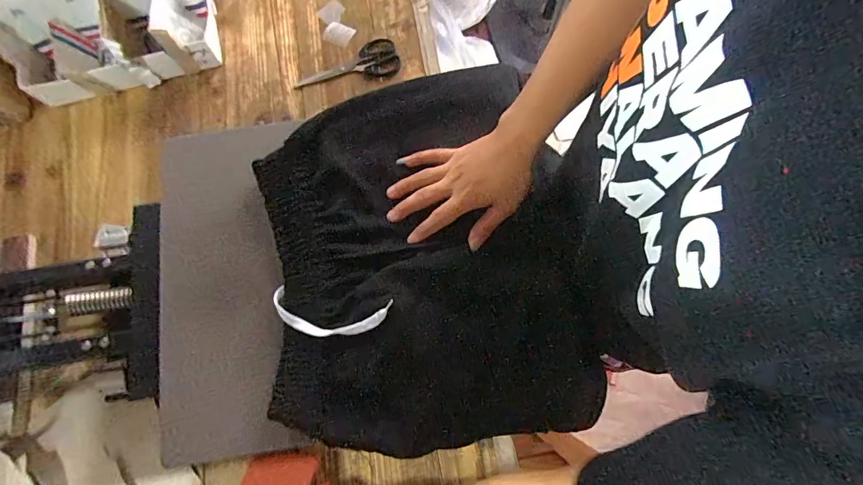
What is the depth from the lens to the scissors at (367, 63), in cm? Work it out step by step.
Edges: (298, 82), (399, 70)
Physical span across the line of sight ≈ 17.3 cm
Apparent span = √((399 - 298)² + (82 - 70)²) = 102 px
Focal length ≈ 400 px
Distance = focal length × physical span / apparent span = 400 × 17.3 / 102 = 67.8 cm
